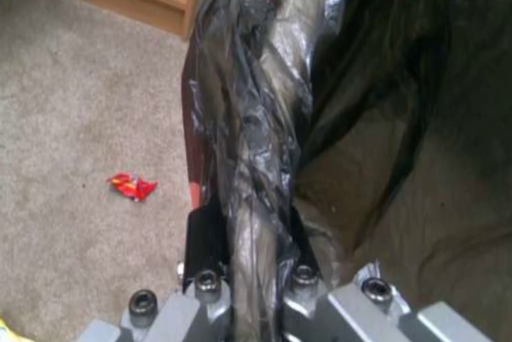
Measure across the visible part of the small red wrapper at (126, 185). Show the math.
Real size ≈ 7.2 cm
Edges: (107, 180), (151, 192)
Size in pixels = √((151 - 107)² + (192 - 180)²) = 46 px
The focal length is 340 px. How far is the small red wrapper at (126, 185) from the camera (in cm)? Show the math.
Distance = focal length × real size / size in pixels = 340 × 7.2 / 46 = 53.2 cm
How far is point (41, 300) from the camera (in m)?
0.424
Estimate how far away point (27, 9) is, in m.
0.723
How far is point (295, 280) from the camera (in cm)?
10.3
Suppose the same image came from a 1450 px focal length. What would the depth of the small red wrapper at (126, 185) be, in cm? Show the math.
Distance = focal length × real size / size in pixels = 1450 × 7.2 / 46 = 227.0 cm
